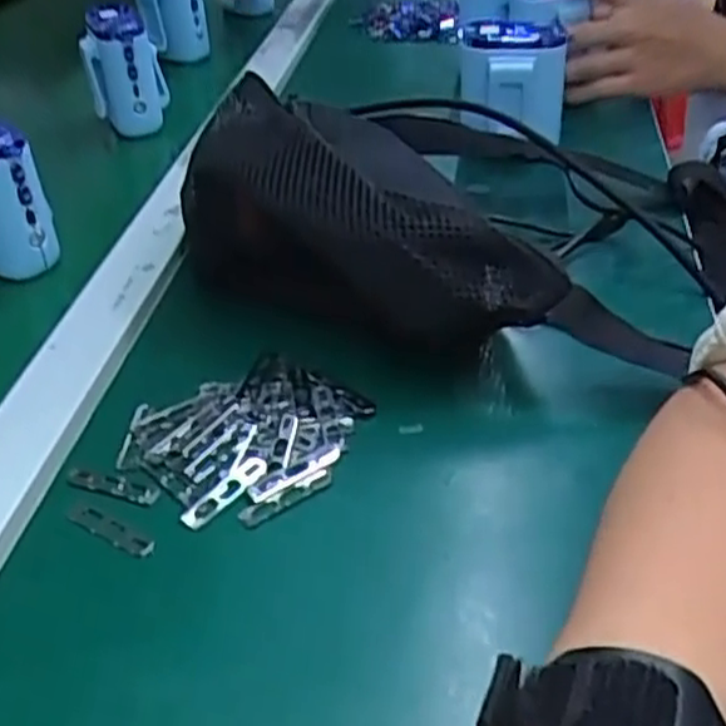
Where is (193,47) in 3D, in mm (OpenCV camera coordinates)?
(-161, -300, 852)

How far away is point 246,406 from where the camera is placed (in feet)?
1.366

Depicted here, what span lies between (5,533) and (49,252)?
0.735 feet

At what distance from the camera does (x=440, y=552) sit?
0.343m

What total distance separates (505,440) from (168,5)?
60.9 centimetres

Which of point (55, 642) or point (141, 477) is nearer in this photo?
point (55, 642)

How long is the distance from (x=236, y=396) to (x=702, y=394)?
0.220 m

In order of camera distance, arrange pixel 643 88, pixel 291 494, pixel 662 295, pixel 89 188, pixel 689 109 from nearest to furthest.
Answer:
pixel 291 494
pixel 662 295
pixel 643 88
pixel 89 188
pixel 689 109

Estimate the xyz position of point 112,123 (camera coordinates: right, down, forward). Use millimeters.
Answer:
(-198, -189, 707)

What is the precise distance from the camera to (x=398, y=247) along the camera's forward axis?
1.301 feet

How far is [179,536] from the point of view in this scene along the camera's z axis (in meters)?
0.356

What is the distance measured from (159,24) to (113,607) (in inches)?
25.95

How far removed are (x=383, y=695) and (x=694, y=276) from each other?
0.295m

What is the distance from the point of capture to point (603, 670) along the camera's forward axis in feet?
0.621

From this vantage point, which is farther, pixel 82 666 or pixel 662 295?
pixel 662 295

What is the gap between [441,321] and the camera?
1.339ft

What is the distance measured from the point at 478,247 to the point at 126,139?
1.363ft

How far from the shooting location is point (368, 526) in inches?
13.96

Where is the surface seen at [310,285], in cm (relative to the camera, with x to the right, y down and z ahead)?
(-2.7, -3.9, 45.1)

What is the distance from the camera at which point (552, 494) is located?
366mm

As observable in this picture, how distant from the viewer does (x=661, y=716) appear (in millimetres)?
177

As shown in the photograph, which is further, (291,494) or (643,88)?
(643,88)

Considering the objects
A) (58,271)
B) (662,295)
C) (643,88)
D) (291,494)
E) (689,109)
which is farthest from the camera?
(689,109)
